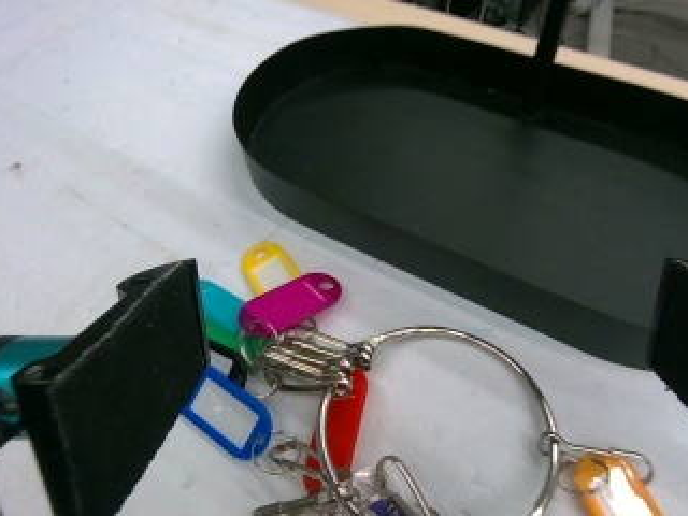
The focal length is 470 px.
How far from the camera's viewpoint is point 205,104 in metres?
0.316

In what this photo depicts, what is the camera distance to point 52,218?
0.860ft

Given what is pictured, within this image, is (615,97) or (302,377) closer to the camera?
(302,377)

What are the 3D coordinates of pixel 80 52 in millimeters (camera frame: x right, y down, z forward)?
(-201, -158, 370)

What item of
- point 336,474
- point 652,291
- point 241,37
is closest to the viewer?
point 336,474

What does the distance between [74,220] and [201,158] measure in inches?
2.96

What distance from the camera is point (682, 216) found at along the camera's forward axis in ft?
0.745

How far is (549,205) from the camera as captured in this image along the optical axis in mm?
238

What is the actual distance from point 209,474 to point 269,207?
0.133m

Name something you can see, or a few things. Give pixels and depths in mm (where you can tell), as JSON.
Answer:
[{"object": "black tray", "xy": [521, 162], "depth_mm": 259}, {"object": "key ring", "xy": [437, 413]}]

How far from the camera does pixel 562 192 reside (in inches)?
9.56

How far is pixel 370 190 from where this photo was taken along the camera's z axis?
25.5cm

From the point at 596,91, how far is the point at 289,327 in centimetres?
22.0

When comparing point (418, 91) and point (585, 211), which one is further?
point (418, 91)

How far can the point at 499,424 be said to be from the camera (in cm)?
17.6

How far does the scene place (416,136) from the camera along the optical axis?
278 millimetres

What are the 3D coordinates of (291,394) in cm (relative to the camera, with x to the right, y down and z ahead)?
(-2.1, 5.5, 19.1)

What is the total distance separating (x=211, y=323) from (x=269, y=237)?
0.183ft
